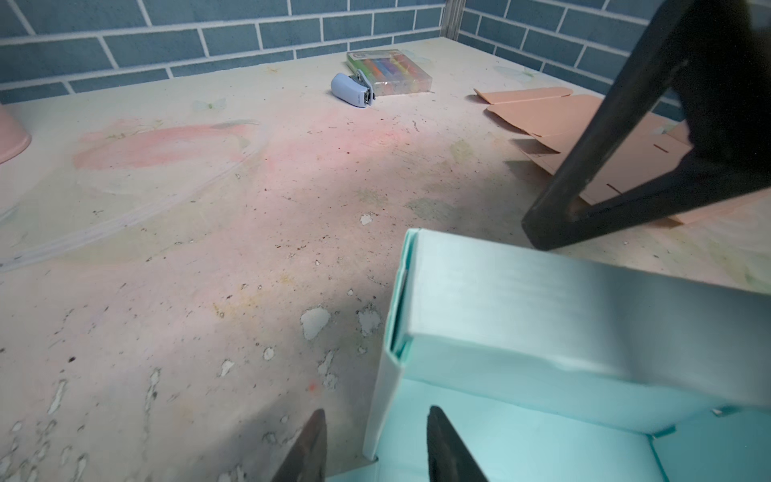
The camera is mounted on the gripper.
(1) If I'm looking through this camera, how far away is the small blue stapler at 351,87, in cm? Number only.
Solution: 38
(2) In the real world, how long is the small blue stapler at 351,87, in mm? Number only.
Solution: 60
